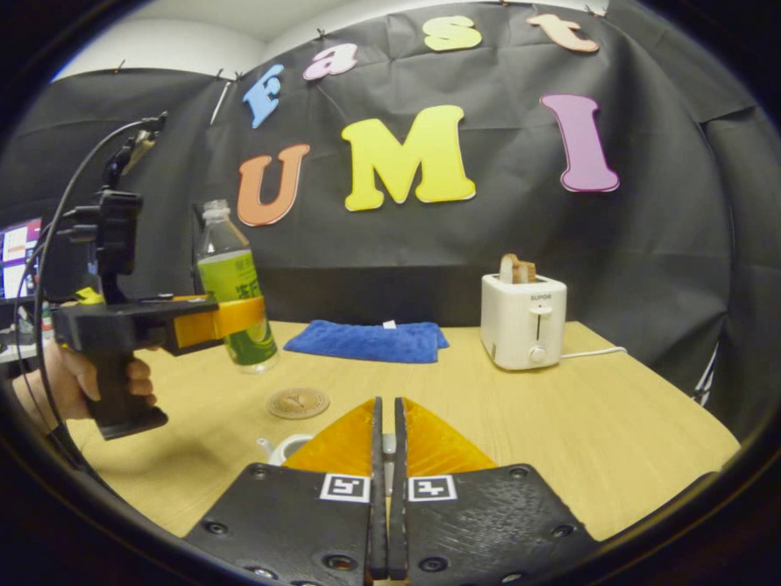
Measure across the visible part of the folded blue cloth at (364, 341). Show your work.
Physical size ≈ 37.9 cm
Edge pixels: (289, 340), (448, 343)
Apparent size = sqrt((448 - 289)^2 + (343 - 340)^2) = 159 px
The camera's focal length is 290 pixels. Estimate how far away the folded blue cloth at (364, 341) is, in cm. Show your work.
Depth = focal length * physical size / apparent size = 290 * 37.9 / 159 = 69.1 cm
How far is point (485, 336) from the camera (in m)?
0.582
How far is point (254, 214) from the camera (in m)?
0.934
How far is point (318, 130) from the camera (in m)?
0.808
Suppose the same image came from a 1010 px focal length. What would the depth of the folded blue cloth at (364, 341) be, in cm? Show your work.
Depth = focal length * physical size / apparent size = 1010 * 37.9 / 159 = 240.7 cm
